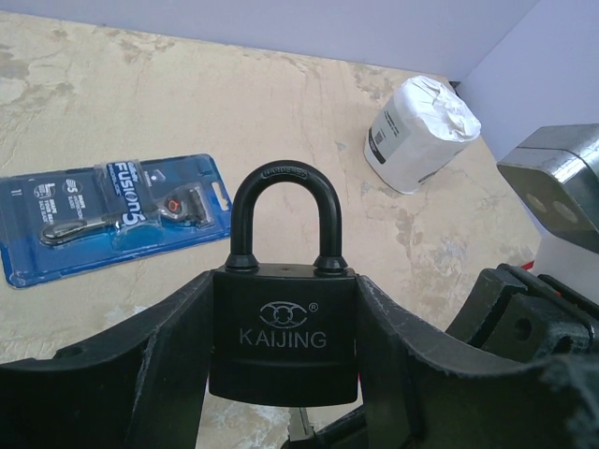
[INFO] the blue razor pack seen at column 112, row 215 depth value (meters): 0.312
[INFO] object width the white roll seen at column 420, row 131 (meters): 0.141
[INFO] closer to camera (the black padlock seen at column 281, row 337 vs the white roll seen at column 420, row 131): black padlock
